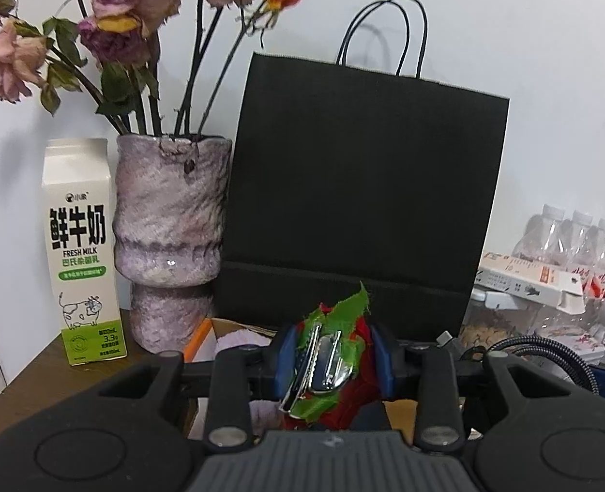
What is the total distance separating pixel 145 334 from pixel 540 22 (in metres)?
0.655

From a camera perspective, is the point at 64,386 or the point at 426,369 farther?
the point at 64,386

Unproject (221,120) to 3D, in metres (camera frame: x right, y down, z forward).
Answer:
(-0.102, -0.154, 0.421)

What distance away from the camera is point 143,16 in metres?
0.211

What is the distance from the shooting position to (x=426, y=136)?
0.309 m

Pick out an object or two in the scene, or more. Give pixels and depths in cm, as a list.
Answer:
- milk carton [80, 254]: 30.9 cm
- orange-rimmed cardboard box [201, 334]: 31.7 cm
- red flower hair clip [332, 359]: 13.2 cm
- black paper bag [366, 191]: 32.8 cm

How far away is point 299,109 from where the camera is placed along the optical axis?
313 millimetres

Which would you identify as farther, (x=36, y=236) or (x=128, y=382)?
(x=36, y=236)

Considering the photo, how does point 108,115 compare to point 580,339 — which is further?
point 580,339

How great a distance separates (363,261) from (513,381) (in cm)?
27.0

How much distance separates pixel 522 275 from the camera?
1.122 ft

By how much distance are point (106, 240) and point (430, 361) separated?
0.328 metres

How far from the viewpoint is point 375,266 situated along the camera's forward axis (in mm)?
345

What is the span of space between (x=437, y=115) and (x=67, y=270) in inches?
15.21

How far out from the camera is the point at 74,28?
0.276 metres

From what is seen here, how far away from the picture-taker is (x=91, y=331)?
1.097ft

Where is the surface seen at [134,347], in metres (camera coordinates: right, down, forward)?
(-0.203, 0.120, 0.388)

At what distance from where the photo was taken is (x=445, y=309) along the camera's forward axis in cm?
34.9
